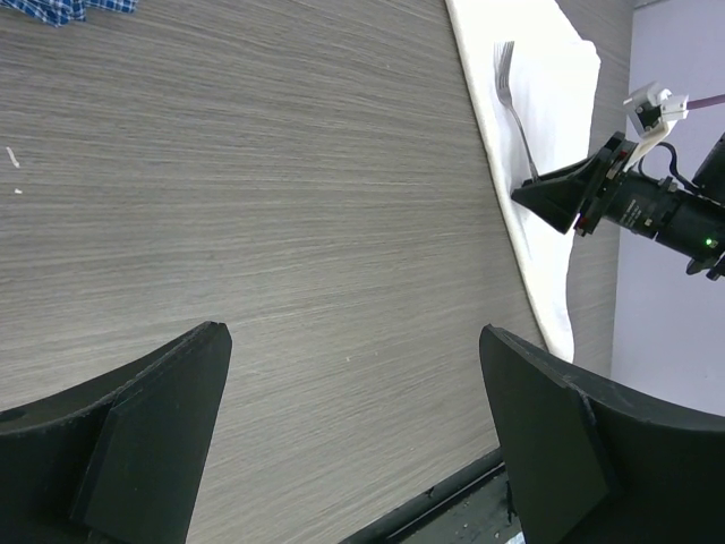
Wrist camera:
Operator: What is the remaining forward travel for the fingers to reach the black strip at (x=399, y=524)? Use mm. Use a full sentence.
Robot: The gripper's remaining advance to be level with the black strip at (x=399, y=524) is 14 mm.
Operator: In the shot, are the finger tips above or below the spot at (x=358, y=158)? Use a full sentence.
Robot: The finger tips appear below the spot at (x=358, y=158) in the shot.
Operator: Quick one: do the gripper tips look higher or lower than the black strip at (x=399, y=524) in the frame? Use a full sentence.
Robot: In the frame, the gripper tips appear higher than the black strip at (x=399, y=524).
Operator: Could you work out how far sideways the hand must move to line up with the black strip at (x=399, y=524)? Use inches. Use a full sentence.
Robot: Taken left-right from the claw, the black strip at (x=399, y=524) is located 1.6 in to the right.
